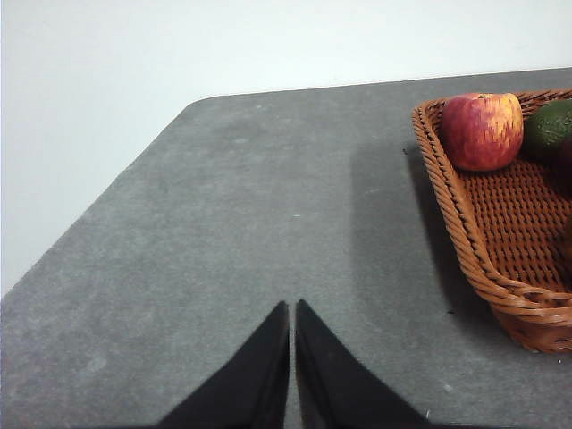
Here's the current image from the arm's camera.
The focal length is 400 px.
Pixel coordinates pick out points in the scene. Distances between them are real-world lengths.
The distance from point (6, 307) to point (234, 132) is 36 centimetres.
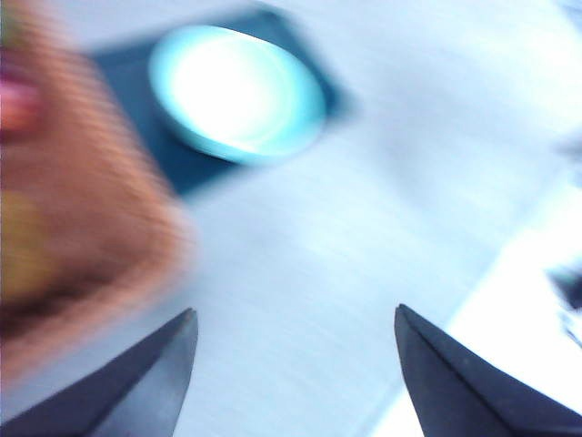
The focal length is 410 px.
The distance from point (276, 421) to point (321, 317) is 9 centimetres.
